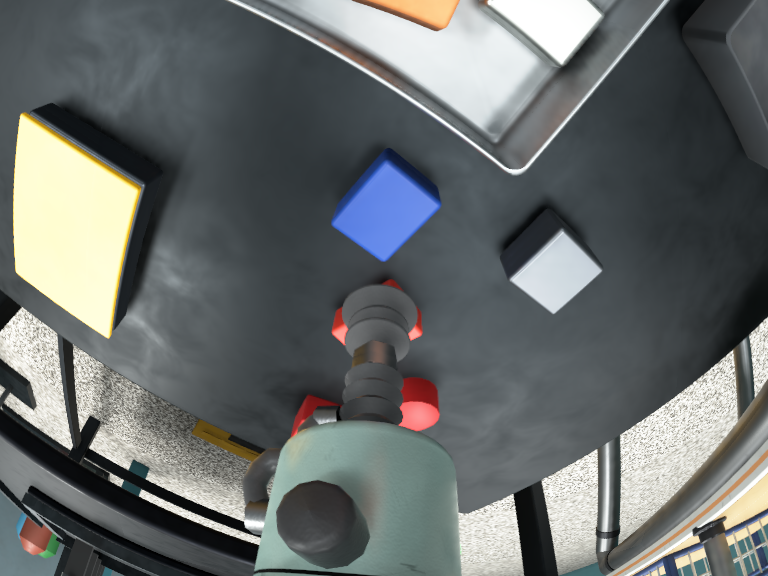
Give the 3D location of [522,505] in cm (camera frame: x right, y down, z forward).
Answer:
(56.0, 88.0, 129.3)

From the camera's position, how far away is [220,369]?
1.076 feet

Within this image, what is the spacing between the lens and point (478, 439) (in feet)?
1.238

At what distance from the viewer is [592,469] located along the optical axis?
83.32 inches

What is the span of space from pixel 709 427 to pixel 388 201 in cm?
308.7

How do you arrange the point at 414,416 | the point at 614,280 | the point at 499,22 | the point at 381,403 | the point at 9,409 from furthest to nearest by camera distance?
the point at 9,409 > the point at 414,416 > the point at 614,280 > the point at 499,22 > the point at 381,403

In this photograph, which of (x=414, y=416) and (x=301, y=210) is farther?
(x=414, y=416)

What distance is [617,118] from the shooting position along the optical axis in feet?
0.600

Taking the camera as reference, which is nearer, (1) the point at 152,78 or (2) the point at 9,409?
(1) the point at 152,78

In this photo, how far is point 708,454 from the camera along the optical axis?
217.7 centimetres

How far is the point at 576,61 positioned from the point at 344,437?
201 millimetres

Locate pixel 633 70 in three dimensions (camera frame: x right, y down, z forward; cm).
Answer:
(14.7, -12.8, 16.4)

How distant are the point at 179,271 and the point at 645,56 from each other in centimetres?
35.2

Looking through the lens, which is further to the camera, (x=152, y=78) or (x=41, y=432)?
(x=41, y=432)

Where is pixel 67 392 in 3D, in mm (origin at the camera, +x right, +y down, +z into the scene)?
(-1583, 523, 1387)

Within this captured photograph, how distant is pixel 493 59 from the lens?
0.557 ft

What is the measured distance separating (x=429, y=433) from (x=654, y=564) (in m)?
0.498

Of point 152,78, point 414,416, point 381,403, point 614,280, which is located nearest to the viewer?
point 381,403

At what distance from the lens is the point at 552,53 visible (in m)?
0.146

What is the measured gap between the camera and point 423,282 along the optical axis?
260 mm

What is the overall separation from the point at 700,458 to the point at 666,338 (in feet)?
11.141

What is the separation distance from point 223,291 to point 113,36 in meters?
0.203

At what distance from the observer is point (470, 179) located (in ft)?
0.705
